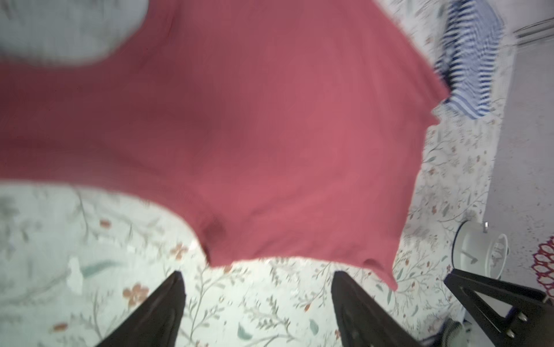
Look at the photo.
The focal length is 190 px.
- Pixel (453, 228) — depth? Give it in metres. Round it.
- Close to 0.41 metres.
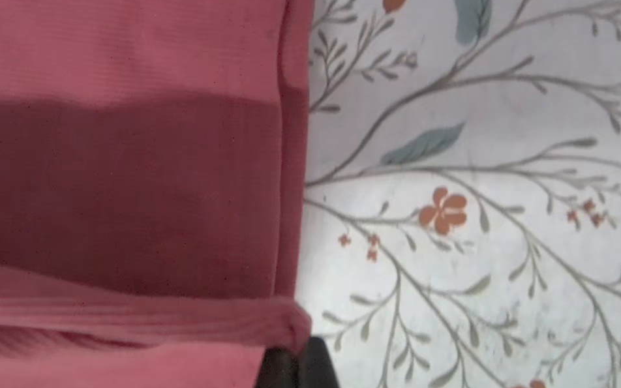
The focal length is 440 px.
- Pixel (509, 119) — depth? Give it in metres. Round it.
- Close to 0.14 metres.
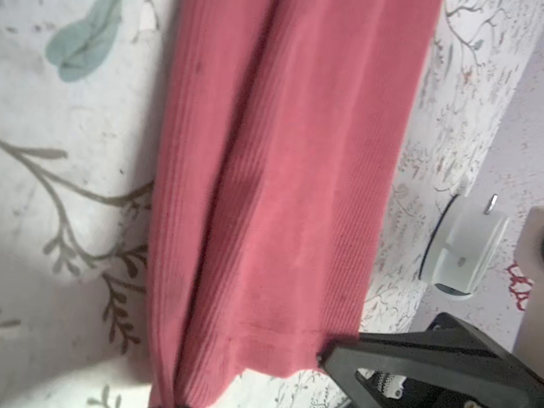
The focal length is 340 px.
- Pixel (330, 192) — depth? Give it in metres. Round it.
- Close to 0.16 metres.
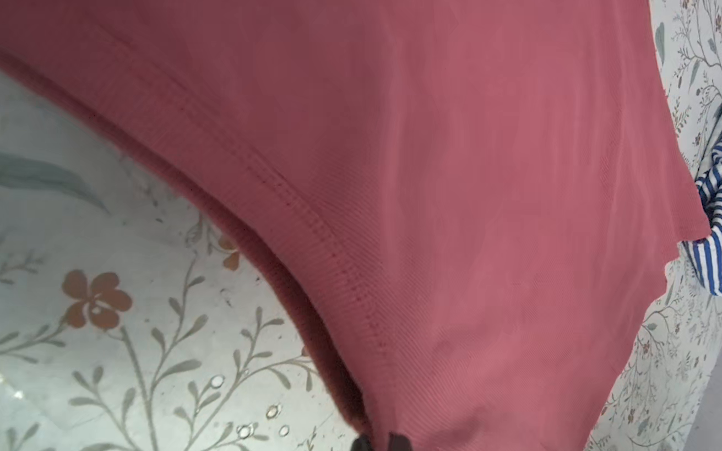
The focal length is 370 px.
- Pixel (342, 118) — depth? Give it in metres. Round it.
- Close to 0.14 metres.
